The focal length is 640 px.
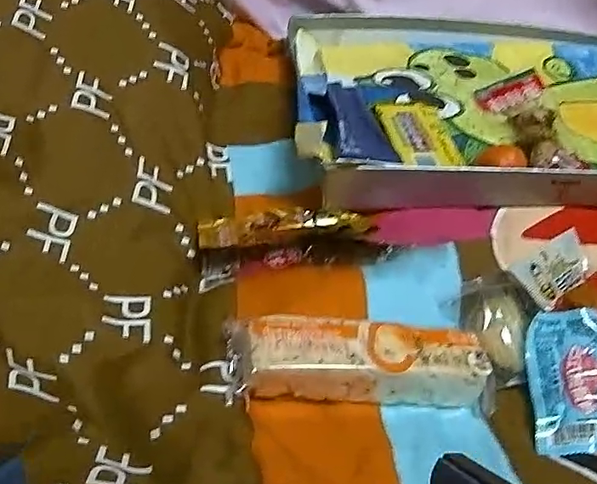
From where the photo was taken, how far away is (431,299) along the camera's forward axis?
35.8cm

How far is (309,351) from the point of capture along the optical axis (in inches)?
11.47

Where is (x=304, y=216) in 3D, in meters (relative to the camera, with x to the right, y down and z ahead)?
(0.003, -0.016, 0.383)

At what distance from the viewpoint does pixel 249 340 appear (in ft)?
0.954

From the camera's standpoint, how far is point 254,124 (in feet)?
1.530

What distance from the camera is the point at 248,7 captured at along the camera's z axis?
56.1 centimetres

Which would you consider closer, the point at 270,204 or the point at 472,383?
the point at 472,383

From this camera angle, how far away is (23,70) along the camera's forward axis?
14.15 inches

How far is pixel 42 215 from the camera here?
1.095ft

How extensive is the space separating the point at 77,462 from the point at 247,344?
0.095m

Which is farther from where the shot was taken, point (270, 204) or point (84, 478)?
point (270, 204)

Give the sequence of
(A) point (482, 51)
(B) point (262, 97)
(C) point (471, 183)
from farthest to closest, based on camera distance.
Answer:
(A) point (482, 51)
(B) point (262, 97)
(C) point (471, 183)

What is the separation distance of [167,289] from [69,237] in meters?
0.064

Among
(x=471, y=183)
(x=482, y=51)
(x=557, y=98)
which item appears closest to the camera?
(x=471, y=183)

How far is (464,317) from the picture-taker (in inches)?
13.84

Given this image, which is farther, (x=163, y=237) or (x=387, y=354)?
(x=163, y=237)

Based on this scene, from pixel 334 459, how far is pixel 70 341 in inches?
5.62

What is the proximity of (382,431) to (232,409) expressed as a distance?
75 mm

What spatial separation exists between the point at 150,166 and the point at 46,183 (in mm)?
70

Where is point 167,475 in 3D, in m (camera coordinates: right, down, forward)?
(-0.054, 0.097, 0.245)

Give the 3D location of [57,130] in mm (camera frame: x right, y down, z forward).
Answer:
(-143, -70, 356)

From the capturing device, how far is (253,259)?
0.383 metres

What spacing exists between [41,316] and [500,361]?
0.807ft
